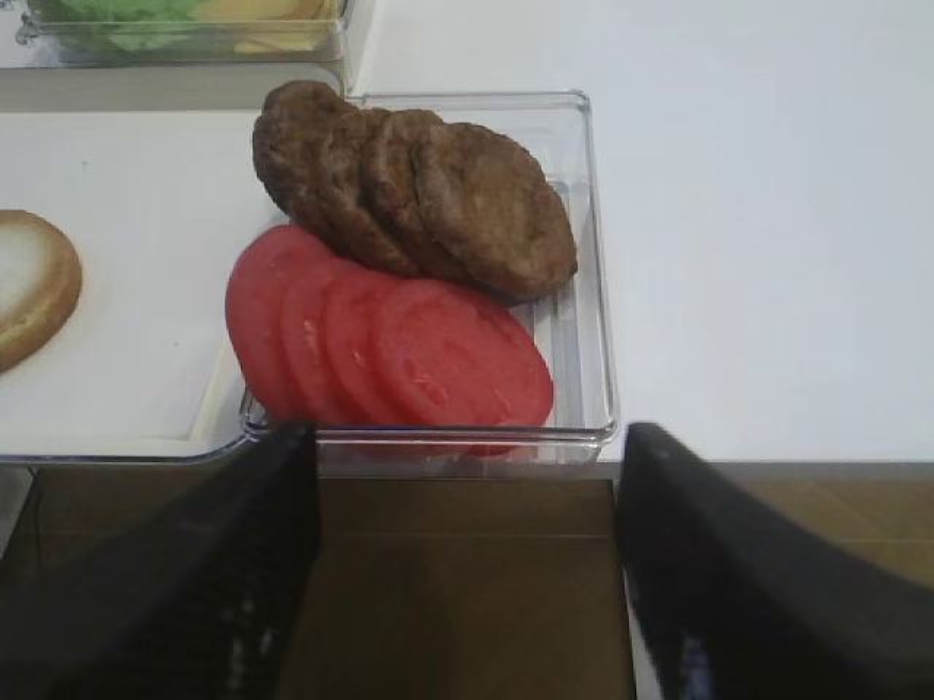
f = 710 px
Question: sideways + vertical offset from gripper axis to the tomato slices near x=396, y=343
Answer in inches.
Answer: left by 1.1 inches, down by 1.5 inches

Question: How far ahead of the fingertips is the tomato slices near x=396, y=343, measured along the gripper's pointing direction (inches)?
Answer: 5.7 inches

